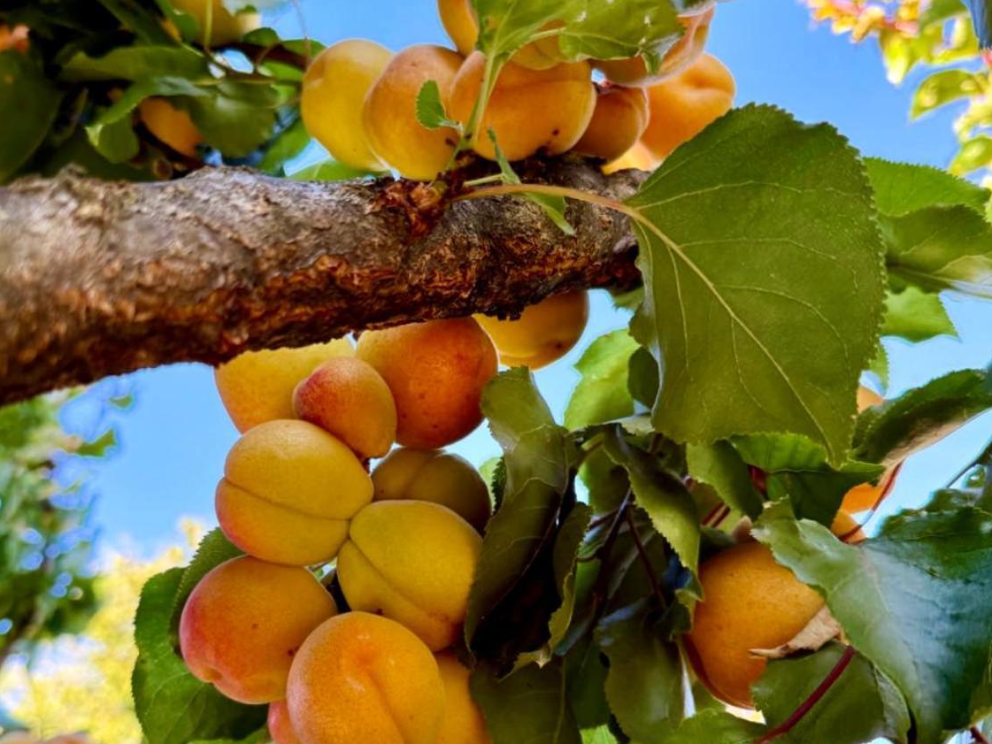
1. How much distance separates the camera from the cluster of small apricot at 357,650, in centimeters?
48.7 cm
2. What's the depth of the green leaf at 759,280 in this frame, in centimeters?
47.3 cm
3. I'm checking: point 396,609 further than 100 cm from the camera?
No
